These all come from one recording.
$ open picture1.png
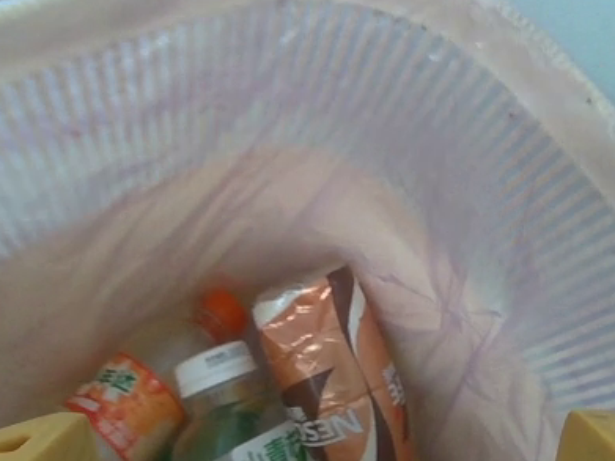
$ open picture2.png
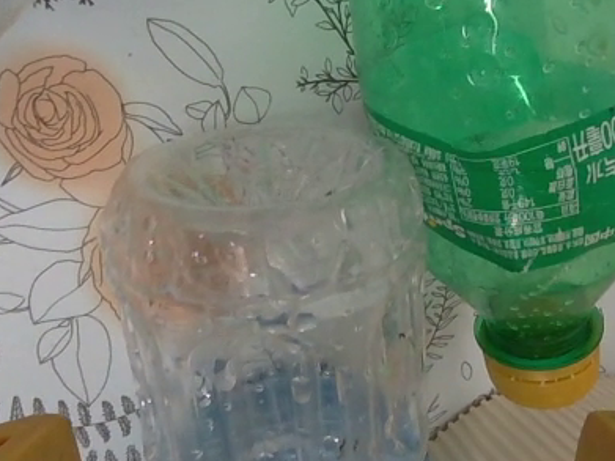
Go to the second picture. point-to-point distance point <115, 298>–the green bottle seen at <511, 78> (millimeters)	103
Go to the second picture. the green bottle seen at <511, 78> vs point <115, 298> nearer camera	green bottle seen at <511, 78>
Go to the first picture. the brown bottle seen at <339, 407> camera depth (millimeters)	288
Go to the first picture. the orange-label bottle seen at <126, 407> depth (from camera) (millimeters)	312
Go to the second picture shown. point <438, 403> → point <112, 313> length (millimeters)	111
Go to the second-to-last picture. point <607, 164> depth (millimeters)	179
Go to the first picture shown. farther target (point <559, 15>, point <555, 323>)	point <559, 15>
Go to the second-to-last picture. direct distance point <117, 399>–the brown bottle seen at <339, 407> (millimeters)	112
